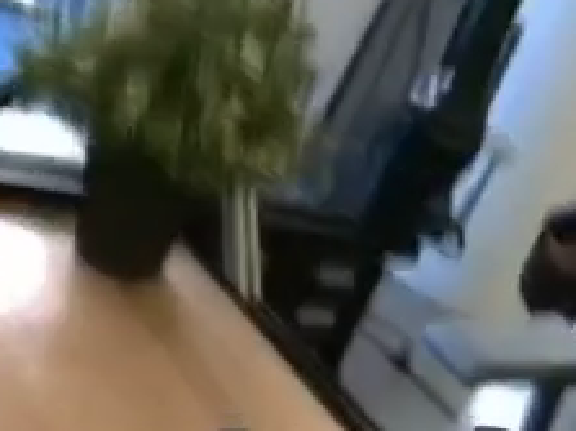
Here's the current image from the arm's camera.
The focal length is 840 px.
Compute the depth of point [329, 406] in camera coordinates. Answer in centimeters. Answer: Point [329, 406] sits about 52 cm away.
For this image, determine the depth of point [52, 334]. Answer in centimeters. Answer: It's about 46 cm away.
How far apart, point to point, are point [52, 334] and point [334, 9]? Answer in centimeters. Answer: The distance is about 304 cm.
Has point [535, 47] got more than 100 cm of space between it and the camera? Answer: yep
